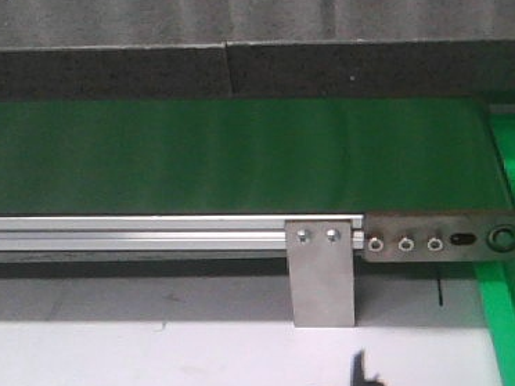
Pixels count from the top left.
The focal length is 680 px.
the silver rail bracket seen at (x=319, y=244) est. width - 3.2 cm
the silver rail bracket seen at (x=319, y=244) camera depth - 33.7 cm
